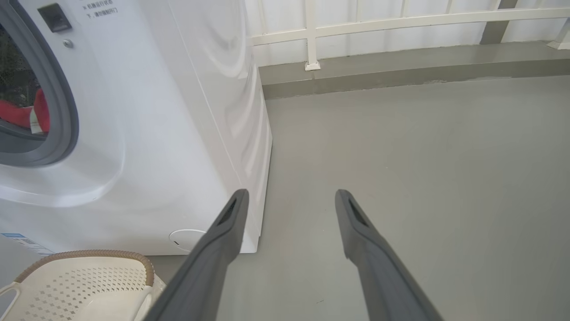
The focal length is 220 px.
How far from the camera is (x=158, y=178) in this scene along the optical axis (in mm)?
318

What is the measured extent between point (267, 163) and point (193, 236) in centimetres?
32.3

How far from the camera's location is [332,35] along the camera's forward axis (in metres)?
1.011

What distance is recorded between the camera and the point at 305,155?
73.9 cm

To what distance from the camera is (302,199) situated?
1.994 ft

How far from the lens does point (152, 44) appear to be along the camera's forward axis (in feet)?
0.639

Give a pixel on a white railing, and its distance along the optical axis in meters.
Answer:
[400, 22], 0.944 meters

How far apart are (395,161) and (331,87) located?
52.8 centimetres

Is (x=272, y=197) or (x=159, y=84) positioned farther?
(x=272, y=197)

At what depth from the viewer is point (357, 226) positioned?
85 mm

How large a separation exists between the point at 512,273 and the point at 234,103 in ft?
2.050

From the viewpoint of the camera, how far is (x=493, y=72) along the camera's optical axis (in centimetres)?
91.2

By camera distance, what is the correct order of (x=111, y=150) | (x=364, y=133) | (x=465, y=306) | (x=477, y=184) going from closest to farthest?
(x=111, y=150) < (x=465, y=306) < (x=477, y=184) < (x=364, y=133)

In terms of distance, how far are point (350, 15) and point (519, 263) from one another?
1077 mm

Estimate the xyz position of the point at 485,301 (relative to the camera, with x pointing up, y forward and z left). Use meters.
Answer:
(-0.224, 0.377, -0.367)

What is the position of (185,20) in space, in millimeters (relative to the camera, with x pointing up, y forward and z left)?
(176, 239, 110)

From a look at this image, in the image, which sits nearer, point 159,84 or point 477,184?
point 159,84

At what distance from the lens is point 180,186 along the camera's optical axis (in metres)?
0.328
